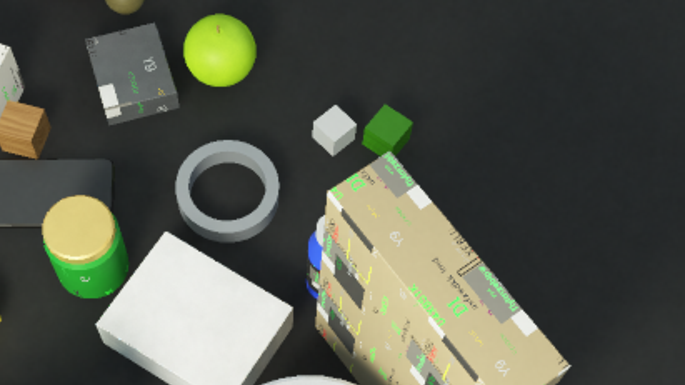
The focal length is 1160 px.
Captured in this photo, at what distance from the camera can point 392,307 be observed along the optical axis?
85.7 cm

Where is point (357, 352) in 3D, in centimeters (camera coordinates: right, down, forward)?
(1.3, 14.1, 101.7)

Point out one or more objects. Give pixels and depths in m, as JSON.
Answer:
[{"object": "cube", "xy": [334, 130], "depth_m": 1.159}, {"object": "block", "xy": [387, 132], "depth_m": 1.157}]

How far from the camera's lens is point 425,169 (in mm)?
1180

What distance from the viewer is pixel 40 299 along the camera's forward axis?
109.7cm

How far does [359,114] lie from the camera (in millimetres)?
1204

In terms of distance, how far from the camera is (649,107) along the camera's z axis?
4.021 feet

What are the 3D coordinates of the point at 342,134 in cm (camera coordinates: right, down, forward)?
(0.0, -5.8, 115.8)

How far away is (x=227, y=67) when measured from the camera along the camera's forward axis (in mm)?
1161

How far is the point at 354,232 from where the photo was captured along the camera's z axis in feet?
2.743

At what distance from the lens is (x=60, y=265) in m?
1.030
